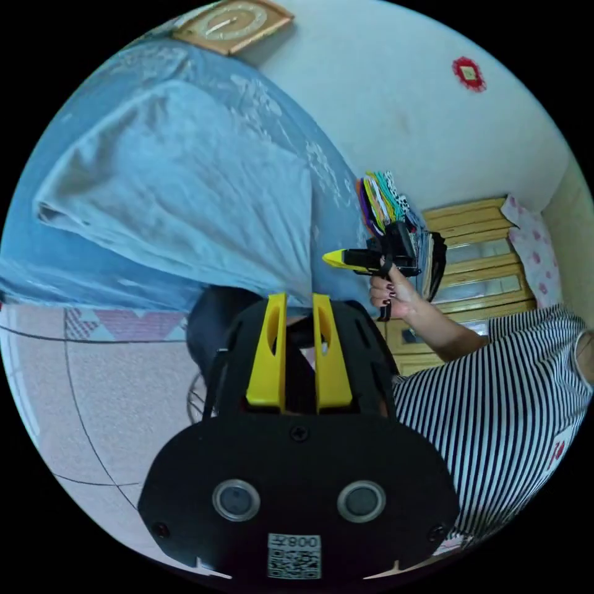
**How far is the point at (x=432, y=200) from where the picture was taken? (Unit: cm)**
Around 138.2 cm.

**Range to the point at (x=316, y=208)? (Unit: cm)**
It's 54.0 cm away.

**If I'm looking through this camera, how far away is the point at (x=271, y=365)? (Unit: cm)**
That's 7.5 cm.

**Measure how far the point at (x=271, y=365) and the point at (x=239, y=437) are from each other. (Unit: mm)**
I'd say 35 mm.

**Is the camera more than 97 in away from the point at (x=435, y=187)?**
No.

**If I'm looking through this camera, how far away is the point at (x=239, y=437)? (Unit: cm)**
Looks like 4.5 cm.

